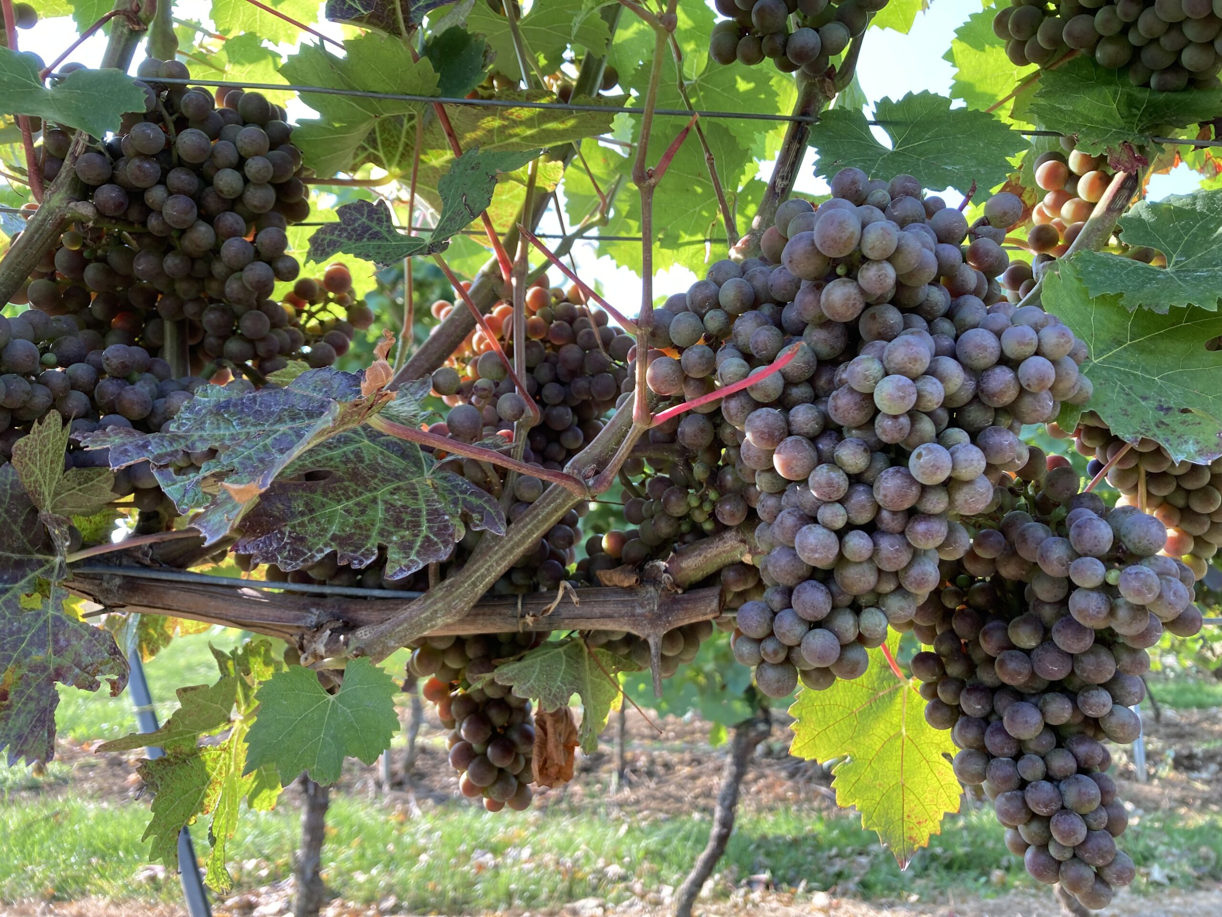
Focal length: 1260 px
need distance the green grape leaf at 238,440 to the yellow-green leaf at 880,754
0.285 metres

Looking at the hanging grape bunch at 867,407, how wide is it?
0.113 metres

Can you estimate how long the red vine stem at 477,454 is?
0.073 metres

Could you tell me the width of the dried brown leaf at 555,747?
0.018 metres

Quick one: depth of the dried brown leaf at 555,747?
0.550 metres

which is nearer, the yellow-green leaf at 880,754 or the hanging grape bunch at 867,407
The hanging grape bunch

